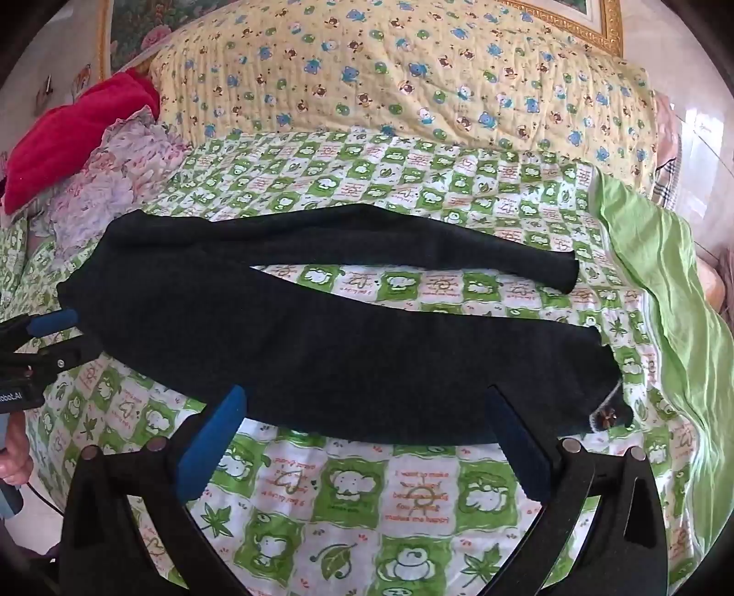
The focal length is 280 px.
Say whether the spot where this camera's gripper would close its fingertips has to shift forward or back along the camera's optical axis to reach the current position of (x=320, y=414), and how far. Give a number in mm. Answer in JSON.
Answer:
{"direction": "forward", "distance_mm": 46}

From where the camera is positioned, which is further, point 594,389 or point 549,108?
point 549,108

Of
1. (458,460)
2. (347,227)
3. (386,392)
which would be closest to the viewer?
(458,460)

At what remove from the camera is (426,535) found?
11.1cm

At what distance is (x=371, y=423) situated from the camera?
168mm

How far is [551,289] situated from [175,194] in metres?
0.608

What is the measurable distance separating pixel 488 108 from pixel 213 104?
2.024 feet

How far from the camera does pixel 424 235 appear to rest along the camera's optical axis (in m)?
0.295

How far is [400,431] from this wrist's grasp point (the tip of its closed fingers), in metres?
0.058

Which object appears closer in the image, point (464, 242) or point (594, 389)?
point (594, 389)

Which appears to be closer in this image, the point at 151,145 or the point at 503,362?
the point at 503,362

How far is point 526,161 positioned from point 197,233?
1.741 feet

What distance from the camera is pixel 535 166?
390 mm

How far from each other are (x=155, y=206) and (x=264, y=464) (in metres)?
0.488

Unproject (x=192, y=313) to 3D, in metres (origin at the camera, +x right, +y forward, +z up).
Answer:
(-0.160, 0.227, -0.011)

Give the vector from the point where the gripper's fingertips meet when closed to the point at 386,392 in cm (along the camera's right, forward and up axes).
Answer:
(1.3, 5.5, -2.4)

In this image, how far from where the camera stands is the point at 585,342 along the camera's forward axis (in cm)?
18.4

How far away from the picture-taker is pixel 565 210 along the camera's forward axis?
369 mm

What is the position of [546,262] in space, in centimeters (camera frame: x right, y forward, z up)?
(19.1, 25.3, 4.3)

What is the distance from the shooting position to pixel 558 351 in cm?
18.5

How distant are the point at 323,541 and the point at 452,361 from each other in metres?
0.150

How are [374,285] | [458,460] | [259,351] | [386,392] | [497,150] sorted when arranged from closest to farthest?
[458,460], [386,392], [259,351], [374,285], [497,150]

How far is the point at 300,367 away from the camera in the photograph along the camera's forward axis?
0.658 feet

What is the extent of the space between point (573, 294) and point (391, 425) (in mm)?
231

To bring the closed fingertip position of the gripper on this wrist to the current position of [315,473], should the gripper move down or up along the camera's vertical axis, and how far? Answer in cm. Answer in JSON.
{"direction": "down", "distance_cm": 7.0}

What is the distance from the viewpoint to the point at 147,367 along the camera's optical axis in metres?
0.188

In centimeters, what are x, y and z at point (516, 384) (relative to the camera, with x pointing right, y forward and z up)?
(10.7, 17.3, -5.8)
